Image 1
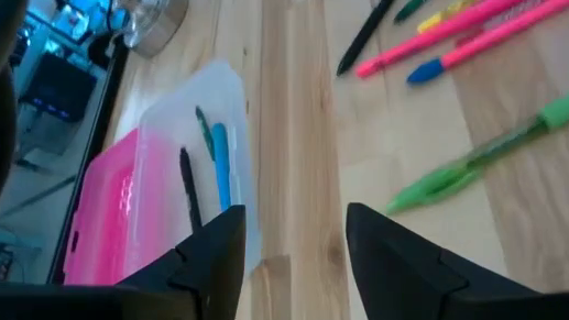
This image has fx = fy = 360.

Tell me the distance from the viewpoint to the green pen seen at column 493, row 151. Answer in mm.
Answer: 201
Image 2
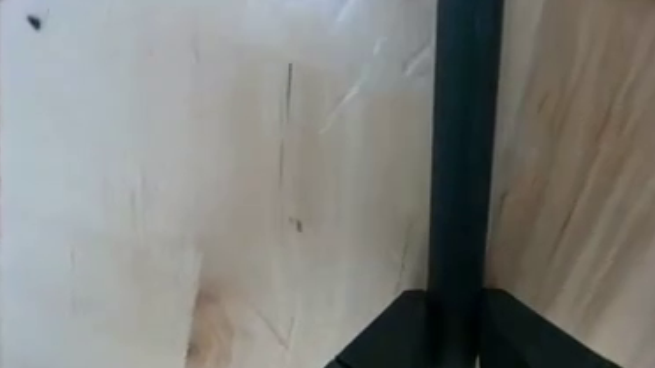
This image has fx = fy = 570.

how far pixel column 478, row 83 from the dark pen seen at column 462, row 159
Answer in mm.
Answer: 12
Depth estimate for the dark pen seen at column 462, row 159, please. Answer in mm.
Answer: 88
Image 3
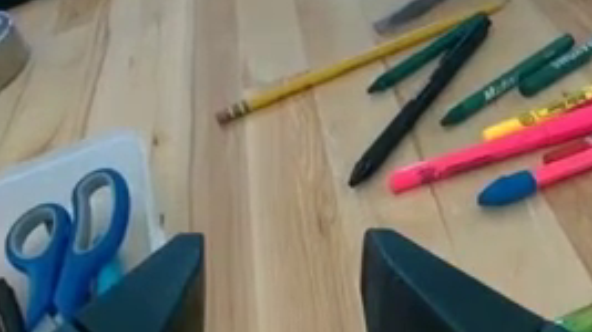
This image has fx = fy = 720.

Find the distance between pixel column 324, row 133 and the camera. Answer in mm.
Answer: 399
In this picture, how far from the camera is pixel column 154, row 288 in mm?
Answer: 83
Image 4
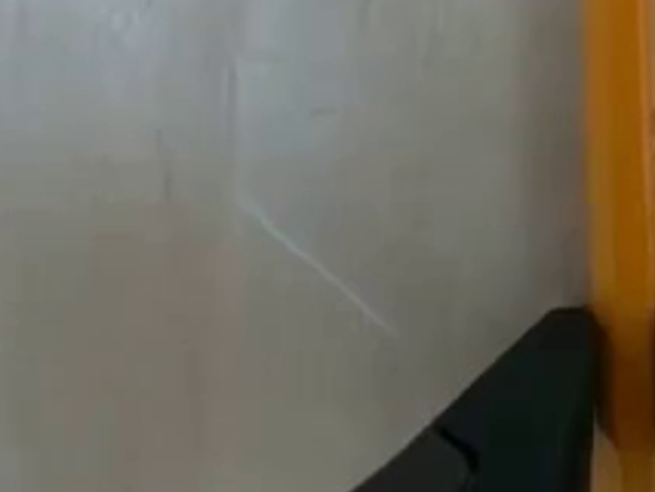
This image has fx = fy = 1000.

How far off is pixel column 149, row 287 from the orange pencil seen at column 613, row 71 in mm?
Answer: 51
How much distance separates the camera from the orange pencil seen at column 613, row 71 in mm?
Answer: 89
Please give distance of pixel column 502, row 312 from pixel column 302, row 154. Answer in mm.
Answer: 26
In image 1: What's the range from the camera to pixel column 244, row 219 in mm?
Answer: 99
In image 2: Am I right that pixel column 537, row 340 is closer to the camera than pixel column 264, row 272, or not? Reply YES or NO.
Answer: YES
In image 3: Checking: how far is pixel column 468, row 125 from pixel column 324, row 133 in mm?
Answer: 76
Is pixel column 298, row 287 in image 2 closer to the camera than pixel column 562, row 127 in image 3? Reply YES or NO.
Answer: YES
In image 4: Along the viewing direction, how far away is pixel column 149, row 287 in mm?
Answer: 106
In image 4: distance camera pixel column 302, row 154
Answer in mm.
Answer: 102
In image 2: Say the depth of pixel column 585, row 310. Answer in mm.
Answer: 96
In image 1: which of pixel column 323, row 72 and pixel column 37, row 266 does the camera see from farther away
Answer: pixel column 37, row 266
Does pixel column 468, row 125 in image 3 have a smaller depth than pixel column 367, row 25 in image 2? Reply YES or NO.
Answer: NO
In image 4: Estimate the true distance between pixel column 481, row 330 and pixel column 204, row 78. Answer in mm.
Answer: 37
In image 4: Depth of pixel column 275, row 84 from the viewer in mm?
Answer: 101
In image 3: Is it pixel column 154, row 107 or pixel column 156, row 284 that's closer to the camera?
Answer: pixel column 156, row 284
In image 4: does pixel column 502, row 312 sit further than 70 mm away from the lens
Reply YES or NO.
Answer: YES
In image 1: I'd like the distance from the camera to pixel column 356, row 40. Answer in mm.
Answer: 293
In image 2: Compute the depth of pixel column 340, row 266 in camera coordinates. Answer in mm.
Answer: 106
